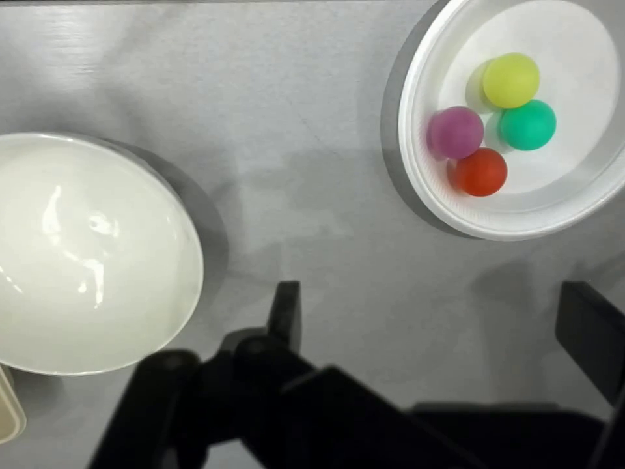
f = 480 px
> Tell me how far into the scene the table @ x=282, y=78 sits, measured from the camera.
35.3 cm.
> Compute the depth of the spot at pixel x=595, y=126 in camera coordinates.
39.0 cm.
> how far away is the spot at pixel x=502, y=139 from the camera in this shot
38.7 cm.
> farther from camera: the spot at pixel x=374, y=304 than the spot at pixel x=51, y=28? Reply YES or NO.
YES.
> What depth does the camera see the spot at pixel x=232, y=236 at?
40.5 cm.
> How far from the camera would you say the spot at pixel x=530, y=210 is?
40.8 cm.
